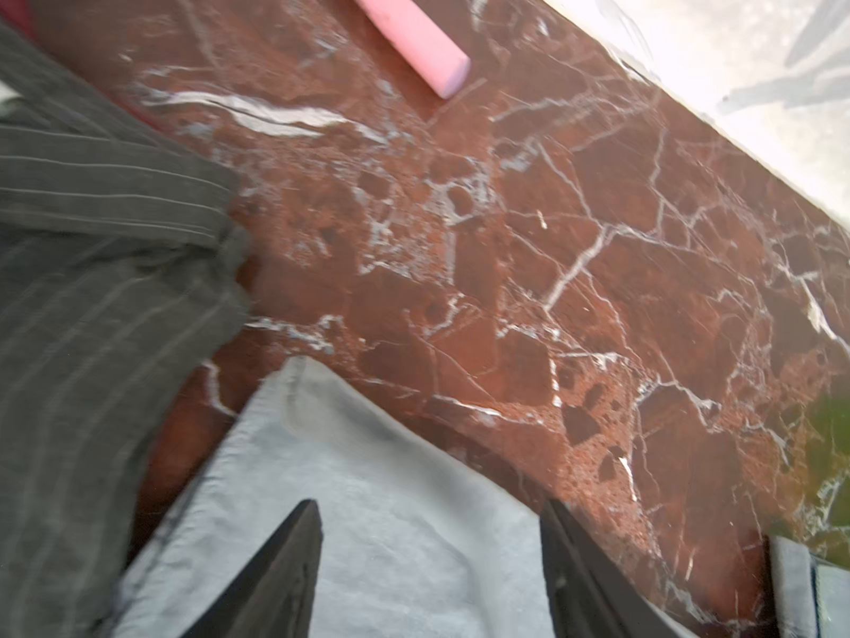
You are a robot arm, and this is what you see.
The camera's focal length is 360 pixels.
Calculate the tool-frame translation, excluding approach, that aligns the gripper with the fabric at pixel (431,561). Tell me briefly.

Go 1 mm right and 99 mm down.

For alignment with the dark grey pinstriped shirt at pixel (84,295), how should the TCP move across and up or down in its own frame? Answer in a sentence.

It's 111 mm left and 42 mm up in the gripper's frame.

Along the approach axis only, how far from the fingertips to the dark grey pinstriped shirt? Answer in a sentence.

The axial distance from the jaws to the dark grey pinstriped shirt is 46 mm.

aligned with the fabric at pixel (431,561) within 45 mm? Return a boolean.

false

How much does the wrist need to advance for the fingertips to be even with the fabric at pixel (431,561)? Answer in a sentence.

The forward distance from the fingertips along the gripper's axis to the fabric at pixel (431,561) is 50 mm.

